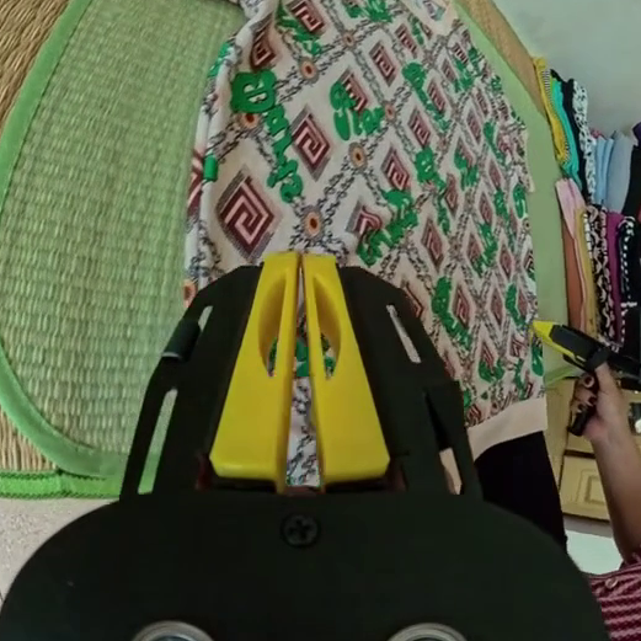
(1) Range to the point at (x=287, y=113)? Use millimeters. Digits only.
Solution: 233
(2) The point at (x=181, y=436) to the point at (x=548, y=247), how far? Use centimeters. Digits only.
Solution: 86
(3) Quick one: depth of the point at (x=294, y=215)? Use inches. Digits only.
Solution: 9
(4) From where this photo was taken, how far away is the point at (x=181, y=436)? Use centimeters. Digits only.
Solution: 7
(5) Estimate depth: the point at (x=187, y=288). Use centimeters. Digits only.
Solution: 19
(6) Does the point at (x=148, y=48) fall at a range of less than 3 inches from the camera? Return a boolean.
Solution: false
